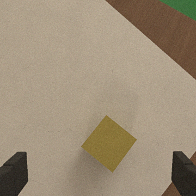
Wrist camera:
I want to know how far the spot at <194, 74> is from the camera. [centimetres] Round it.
24 centimeters

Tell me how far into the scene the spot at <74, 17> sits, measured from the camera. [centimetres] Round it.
25 centimeters

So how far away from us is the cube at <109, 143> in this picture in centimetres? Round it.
18 centimeters

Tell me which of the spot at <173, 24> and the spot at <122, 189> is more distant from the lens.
the spot at <173, 24>

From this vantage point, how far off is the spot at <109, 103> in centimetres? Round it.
23 centimeters

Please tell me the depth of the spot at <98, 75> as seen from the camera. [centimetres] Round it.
24 centimeters

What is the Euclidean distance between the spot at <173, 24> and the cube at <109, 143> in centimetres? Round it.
20 centimeters

